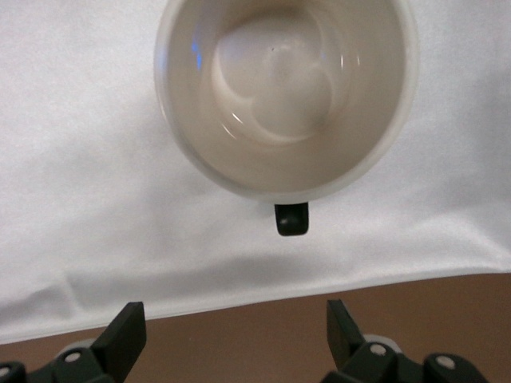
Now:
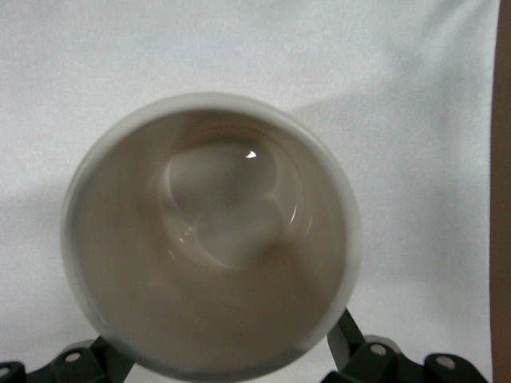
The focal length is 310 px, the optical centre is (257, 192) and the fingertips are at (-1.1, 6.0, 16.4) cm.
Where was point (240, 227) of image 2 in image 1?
[292, 100]
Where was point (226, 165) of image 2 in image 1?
[271, 39]
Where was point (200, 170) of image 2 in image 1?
[247, 49]
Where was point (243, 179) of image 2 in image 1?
[290, 52]
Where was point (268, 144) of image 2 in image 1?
[310, 9]
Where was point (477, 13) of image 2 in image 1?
out of view
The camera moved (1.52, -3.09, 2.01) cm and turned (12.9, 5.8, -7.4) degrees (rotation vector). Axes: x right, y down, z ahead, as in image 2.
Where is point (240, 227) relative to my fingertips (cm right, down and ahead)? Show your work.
Match in image 1: (292, 100)
Lens distortion: small
Without the rotation = (292, 100) rotated by (-12.9, -5.8, 7.4) degrees = (266, 176)
Shift in y = 176 − 227 = -51 px
Pixels from centre = 176 − 192 = -16 px
Depth = (focal length × move down − pixels from centre × move ahead) ÷ shift = (310 × (-3.09) − (-16) × 2.01) ÷ (-51) = (-957.9 − (-32.16)) ÷ (-51) = -925.74 ÷ (-51) = 18.2 cm
Right of the camera = (x − centre x) × depth ÷ focal length = (240 − 257) × 18.2 ÷ 310 = -1.0 cm
Down from the camera = (y − centre y) × depth ÷ focal length = (227 − 192) × 18.2 ÷ 310 = 2.1 cm
From the fingertips = (right, down, depth) − fingertips = (-1.0, 2.1, 18.2) − (-1.1, 6.0, 16.4) = (0.1, -3.9, 1.8) cm
Would the fingertips close on that exact spot? no
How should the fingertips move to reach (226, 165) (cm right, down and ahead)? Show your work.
Match in image 1: (271, 39)
Lens distortion: small
Without the rotation = (271, 39) rotated by (-12.9, -5.8, 7.4) degrees = (253, 119)
Shift in y = 119 − 165 = -46 px
Pixels from centre = 119 − 192 = -73 px
Depth = (focal length × move down − pixels from centre × move ahead) ÷ shift = (310 × (-3.09) − (-73) × 2.01) ÷ (-46) = (-957.9 − (-146.73)) ÷ (-46) = -811.17 ÷ (-46) = 17.6 cm
Right of the camera = (x − centre x) × depth ÷ focal length = (226 − 257) × 17.6 ÷ 310 = -1.8 cm
Down from the camera = (y − centre y) × depth ÷ focal length = (165 − 192) × 17.6 ÷ 310 = -1.5 cm
From the fingertips = (right, down, depth) − fingertips = (-1.8, -1.5, 17.6) − (-1.1, 6.0, 16.4) = (-0.7, -7.5, 1.2) cm
Would the fingertips close on that exact spot? no
